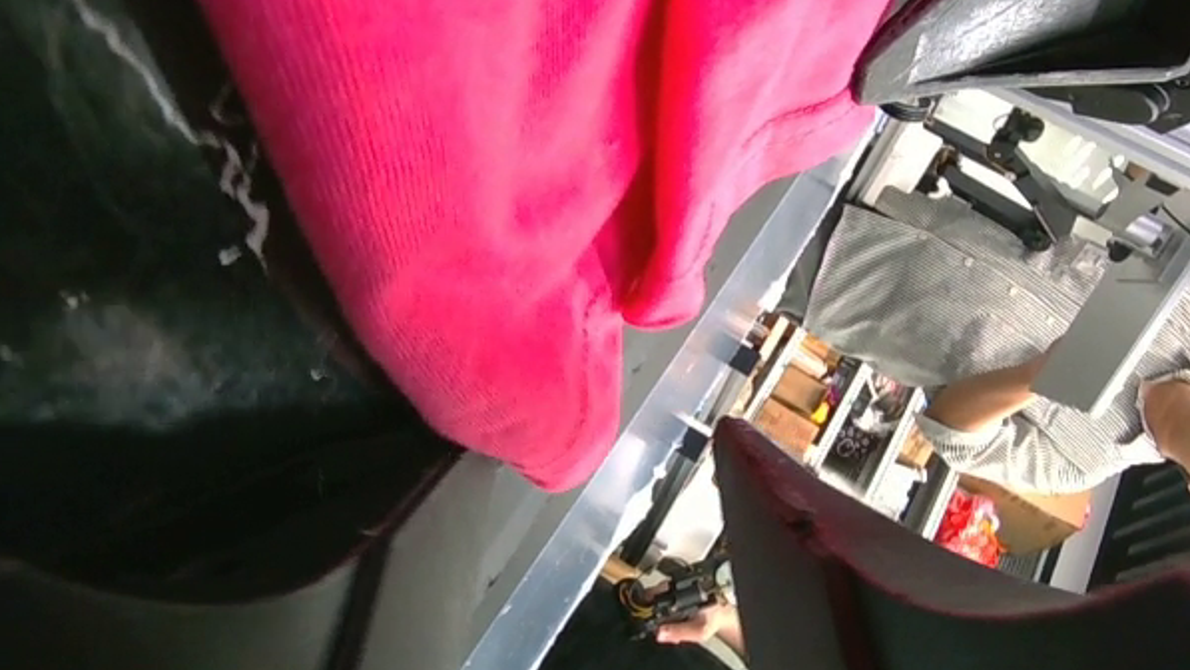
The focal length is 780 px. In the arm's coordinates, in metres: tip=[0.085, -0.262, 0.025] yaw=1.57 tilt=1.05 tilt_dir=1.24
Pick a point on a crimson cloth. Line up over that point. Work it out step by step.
Crimson cloth: at (521, 68)
Spot straight below the gripper: (597, 437)
Error right in the image ≈ 0.008 m (measured in the arm's xy plane; from this camera angle, the point appears left of the landing spot)
Error up in the image ≈ 0.082 m
Image right, in the arm's axes = (cos(yaw), sin(yaw)) = (cos(1.57), sin(1.57)) = (0.001, 1.000)
Image up, in the arm's axes = (-sin(yaw), cos(yaw)) = (-1.000, 0.001)
Move = error right · image right + error up · image up = 0.008 · (0.001, 1.000) + 0.082 · (-1.000, 0.001) = (-0.082, 0.008) m
New position = tip + move = (0.085, -0.262) + (-0.082, 0.008) = (0.003, -0.254) m
Distance to move = √((-0.082)² + 0.008²) = 0.082 m
Lined up before the move (within 0.02 m)? 0.082 ≥ 0.02, so no
